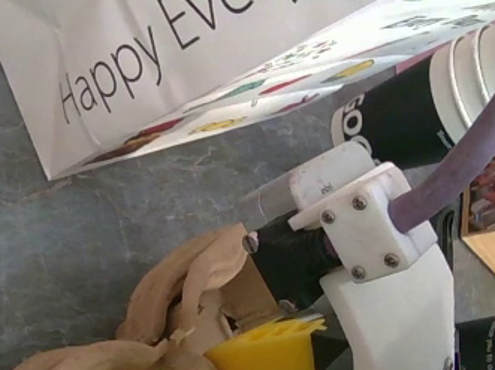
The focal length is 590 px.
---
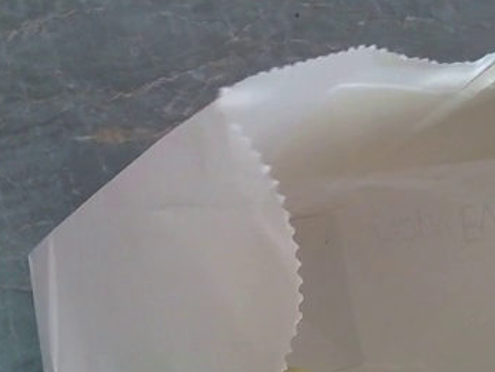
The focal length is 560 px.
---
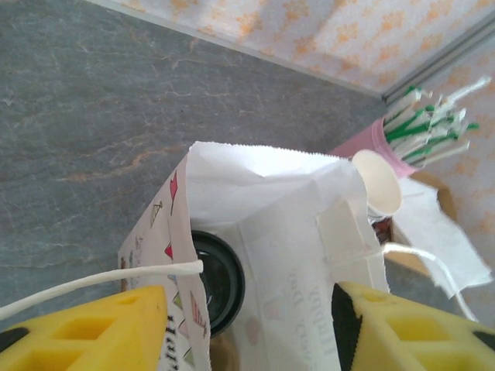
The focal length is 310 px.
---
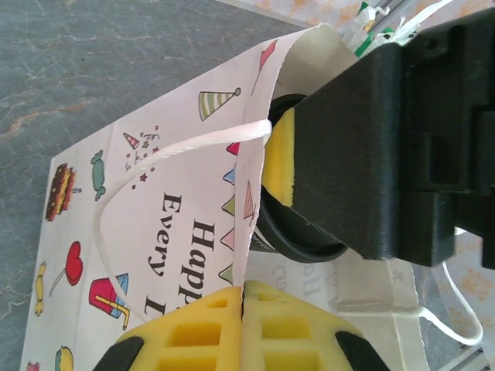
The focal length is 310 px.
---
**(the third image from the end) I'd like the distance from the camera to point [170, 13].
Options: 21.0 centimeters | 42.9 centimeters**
42.9 centimeters

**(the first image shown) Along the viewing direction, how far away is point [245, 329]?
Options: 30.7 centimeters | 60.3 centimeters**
30.7 centimeters

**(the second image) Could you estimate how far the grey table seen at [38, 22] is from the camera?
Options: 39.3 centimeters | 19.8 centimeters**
39.3 centimeters

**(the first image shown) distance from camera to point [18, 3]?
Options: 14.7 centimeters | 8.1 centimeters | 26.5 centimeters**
26.5 centimeters

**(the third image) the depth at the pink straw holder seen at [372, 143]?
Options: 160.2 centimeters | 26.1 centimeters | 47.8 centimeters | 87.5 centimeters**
47.8 centimeters

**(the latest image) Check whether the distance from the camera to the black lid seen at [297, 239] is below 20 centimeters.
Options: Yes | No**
Yes

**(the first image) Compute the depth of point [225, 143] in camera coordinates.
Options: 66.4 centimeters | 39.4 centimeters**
39.4 centimeters

